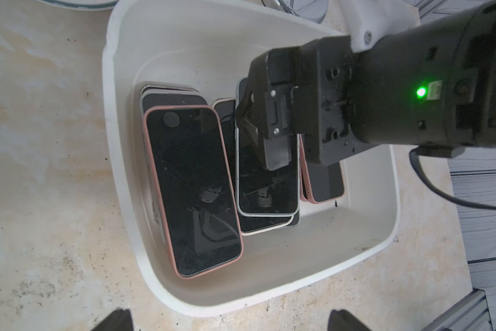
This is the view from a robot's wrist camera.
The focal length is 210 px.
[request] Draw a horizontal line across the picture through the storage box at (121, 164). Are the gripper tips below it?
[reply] yes
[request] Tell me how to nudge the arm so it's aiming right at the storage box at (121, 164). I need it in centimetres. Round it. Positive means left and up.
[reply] 7, 4
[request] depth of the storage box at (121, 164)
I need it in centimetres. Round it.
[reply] 16
